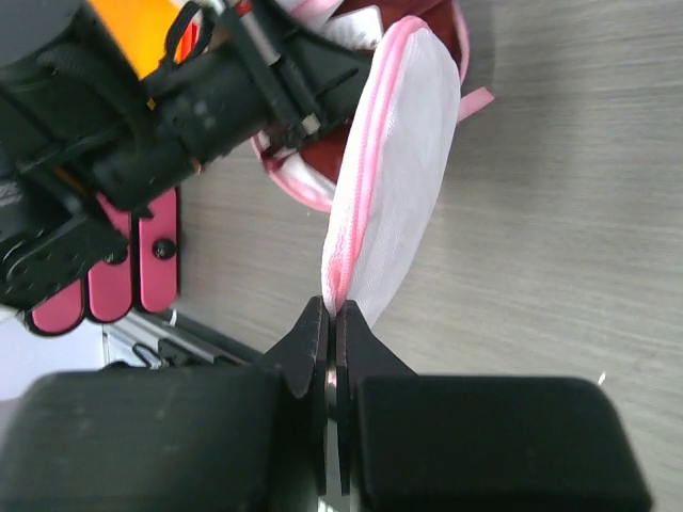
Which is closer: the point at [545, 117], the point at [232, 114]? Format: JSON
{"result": "point at [232, 114]"}
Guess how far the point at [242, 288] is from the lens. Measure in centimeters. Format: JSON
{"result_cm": 50.6}
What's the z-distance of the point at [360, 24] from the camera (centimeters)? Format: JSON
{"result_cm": 25.9}
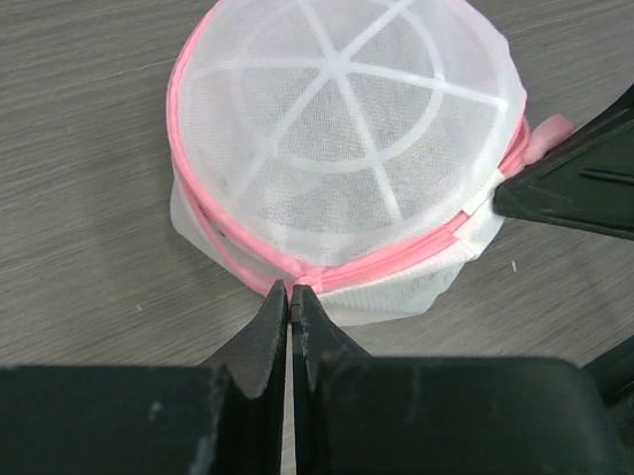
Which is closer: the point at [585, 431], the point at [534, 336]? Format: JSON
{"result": "point at [585, 431]"}
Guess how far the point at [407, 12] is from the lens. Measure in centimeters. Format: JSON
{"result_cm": 19.6}
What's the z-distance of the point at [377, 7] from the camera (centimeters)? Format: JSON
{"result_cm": 19.5}
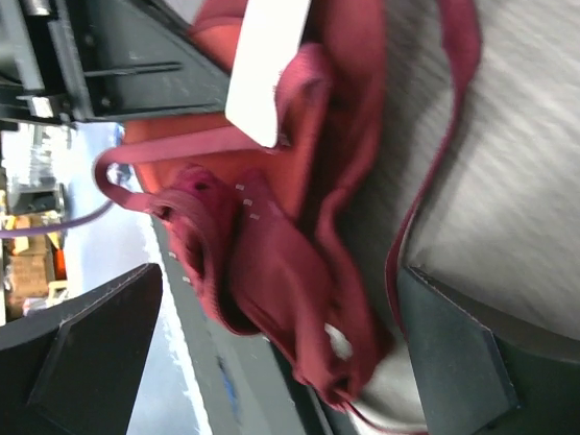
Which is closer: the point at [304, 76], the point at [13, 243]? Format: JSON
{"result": "point at [304, 76]"}
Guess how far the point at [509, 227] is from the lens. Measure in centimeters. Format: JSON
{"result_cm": 12.7}
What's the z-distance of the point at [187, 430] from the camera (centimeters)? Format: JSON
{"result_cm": 32.6}
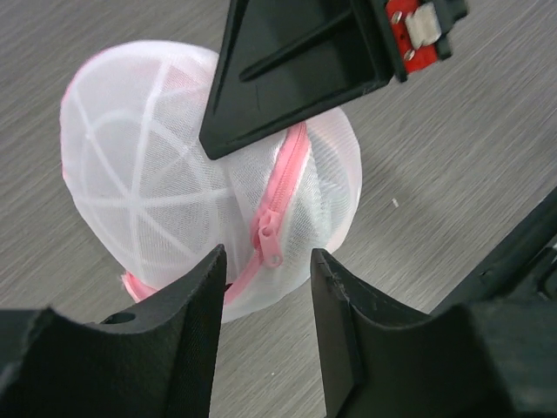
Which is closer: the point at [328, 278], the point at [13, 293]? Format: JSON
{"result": "point at [328, 278]"}
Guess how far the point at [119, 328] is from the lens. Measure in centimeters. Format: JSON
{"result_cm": 6.4}
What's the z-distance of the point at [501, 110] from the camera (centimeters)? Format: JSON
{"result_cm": 34.8}
